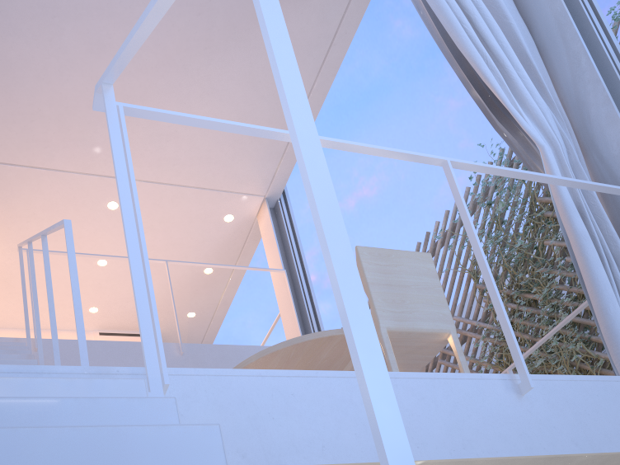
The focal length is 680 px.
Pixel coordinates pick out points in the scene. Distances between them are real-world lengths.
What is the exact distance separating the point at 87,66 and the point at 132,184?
242 centimetres

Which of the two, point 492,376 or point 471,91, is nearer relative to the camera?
point 492,376

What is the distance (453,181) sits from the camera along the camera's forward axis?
151cm

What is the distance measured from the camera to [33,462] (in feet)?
1.57

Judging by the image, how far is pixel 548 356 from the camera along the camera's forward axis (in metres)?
4.16

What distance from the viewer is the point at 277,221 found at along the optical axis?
4233 millimetres

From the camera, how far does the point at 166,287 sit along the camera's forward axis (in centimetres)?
458

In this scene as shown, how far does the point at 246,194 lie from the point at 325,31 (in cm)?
96

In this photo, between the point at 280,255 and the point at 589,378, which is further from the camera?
the point at 280,255

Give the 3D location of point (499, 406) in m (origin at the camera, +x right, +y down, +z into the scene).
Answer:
(0.33, 0.29, 1.18)

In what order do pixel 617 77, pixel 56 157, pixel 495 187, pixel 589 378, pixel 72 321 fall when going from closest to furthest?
pixel 589 378 → pixel 617 77 → pixel 56 157 → pixel 72 321 → pixel 495 187

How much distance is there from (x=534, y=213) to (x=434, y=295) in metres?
3.23

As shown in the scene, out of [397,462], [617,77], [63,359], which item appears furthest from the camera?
[63,359]

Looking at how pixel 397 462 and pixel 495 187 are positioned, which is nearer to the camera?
pixel 397 462

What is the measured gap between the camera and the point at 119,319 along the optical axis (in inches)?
185

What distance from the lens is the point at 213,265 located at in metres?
3.68

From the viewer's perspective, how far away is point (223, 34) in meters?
3.46

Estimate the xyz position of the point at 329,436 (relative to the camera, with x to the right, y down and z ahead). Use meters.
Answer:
(0.03, 0.29, 1.00)

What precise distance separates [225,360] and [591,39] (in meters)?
1.91

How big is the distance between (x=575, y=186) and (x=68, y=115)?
254 cm

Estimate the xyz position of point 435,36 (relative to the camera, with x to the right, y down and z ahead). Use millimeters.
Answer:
(435, -632, 2843)

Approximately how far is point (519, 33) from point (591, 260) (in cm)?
82

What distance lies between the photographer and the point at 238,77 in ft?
11.9
